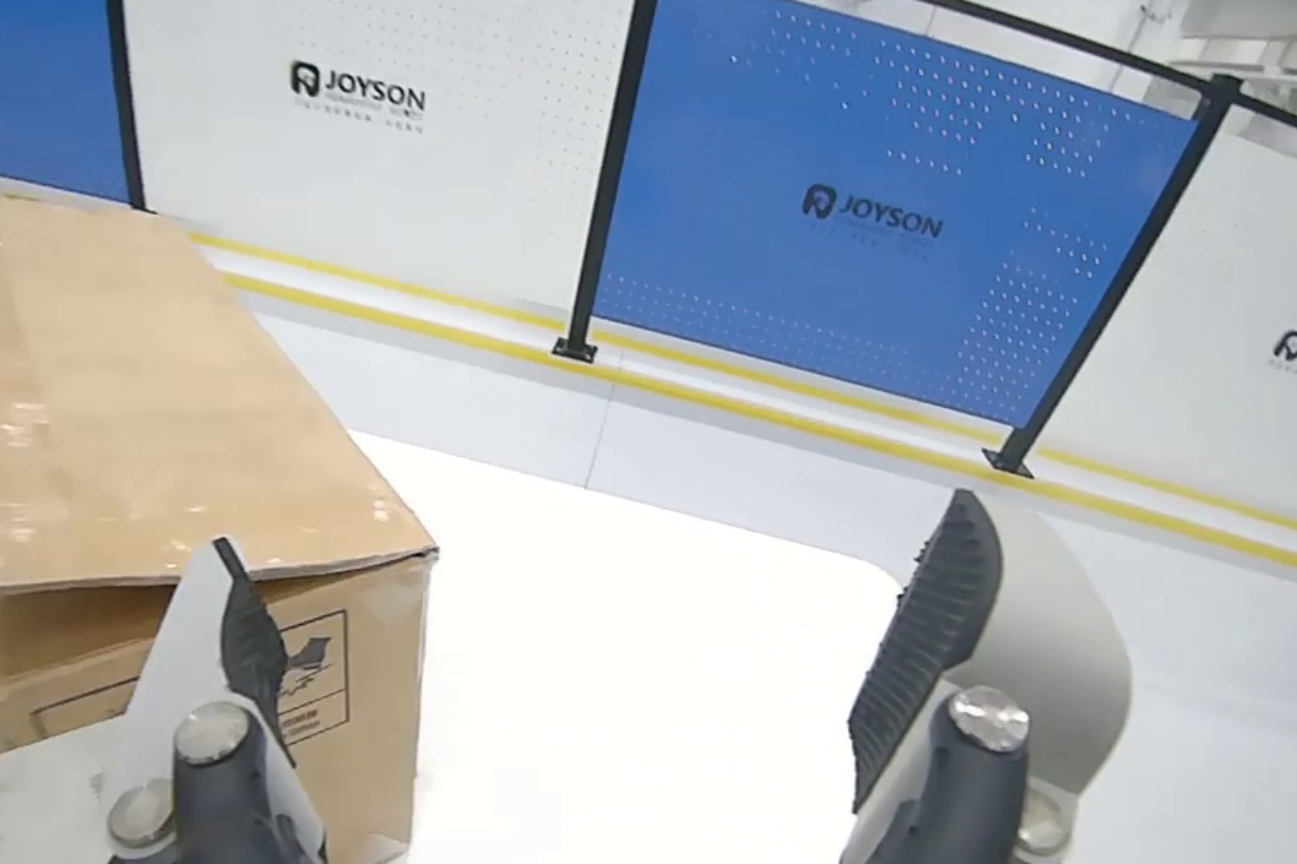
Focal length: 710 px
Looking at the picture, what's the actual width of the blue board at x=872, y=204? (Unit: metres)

About 0.95 metres.

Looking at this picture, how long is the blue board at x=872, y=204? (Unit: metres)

About 1.42 metres.

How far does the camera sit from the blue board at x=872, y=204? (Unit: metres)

About 1.94 metres.

